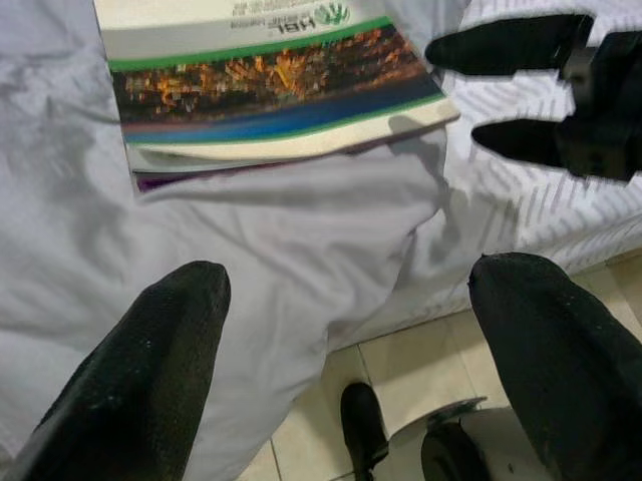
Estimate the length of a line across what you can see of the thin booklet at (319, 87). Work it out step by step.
Real span: about 20.8 cm
Edge pixels: (113, 87), (437, 87)
Span in pixels = 437 - 113 = 324 px
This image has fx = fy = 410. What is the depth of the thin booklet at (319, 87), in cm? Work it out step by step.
Depth = focal length * real span / span in pixels = 410 * 20.8 / 324 = 26.3 cm
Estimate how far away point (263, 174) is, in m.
0.232
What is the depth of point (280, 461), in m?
0.649
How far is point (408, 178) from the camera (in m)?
0.253
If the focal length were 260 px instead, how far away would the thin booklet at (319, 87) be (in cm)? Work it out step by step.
Depth = focal length * real span / span in pixels = 260 * 20.8 / 324 = 16.7 cm
